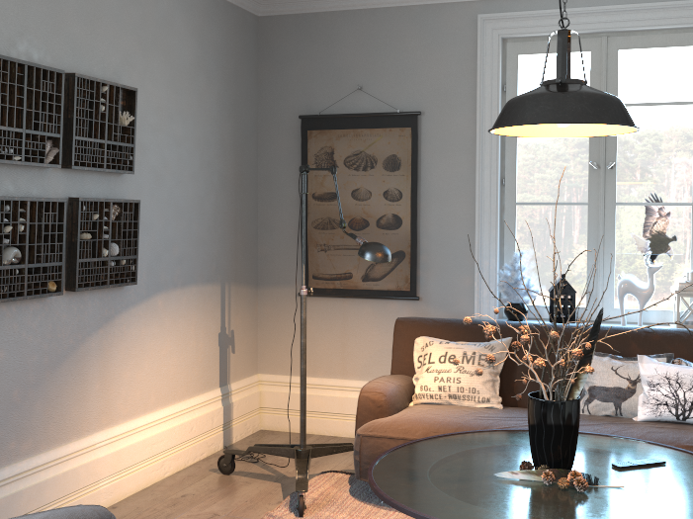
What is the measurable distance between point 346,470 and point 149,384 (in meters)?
1.15

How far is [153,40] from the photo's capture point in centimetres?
452

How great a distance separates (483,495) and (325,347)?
9.32 feet

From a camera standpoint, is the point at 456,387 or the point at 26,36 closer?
the point at 26,36

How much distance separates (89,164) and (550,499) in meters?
2.48

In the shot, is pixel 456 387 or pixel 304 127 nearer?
pixel 456 387

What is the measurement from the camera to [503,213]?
5.18 metres

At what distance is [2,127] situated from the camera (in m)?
3.45

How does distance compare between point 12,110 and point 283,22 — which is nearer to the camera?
point 12,110

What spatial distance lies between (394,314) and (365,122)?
1194 millimetres

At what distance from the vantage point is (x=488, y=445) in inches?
133

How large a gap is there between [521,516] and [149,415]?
2489 millimetres

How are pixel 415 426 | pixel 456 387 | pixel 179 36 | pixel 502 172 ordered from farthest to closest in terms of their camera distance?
pixel 502 172 → pixel 179 36 → pixel 456 387 → pixel 415 426

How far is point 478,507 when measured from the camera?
2659mm

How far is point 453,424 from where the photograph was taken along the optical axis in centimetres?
399

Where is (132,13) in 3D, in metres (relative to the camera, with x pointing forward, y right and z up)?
(4.34, -1.05, 1.21)

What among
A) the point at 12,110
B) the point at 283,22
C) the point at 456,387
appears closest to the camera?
the point at 12,110

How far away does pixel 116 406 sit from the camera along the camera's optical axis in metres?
4.29

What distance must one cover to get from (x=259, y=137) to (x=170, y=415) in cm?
190

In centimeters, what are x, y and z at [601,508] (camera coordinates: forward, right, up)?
(264, 78, -76)

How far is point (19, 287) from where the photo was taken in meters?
3.57

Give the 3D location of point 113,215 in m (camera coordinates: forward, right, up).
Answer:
(4.12, -1.08, 0.21)

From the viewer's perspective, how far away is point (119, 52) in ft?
13.9
